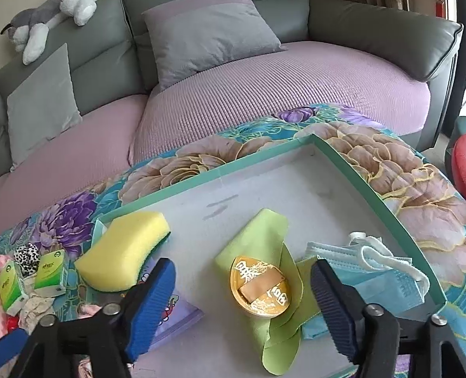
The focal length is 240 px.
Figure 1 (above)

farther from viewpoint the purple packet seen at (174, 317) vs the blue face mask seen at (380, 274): purple packet
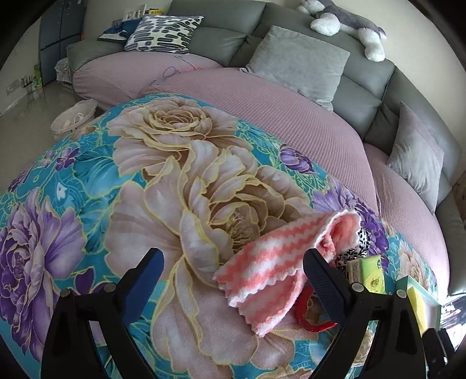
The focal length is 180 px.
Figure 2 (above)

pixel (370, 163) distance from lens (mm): 532
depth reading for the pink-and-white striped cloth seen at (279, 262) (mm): 157
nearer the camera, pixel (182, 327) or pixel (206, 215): pixel (182, 327)
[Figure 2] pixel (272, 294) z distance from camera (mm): 141
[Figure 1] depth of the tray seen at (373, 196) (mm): 190
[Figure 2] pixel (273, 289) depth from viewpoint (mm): 144
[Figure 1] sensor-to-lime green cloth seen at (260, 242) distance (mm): 204
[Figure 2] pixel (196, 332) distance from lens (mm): 126
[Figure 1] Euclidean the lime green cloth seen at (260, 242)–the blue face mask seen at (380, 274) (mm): 106
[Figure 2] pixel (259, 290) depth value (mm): 145
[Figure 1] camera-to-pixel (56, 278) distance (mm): 222
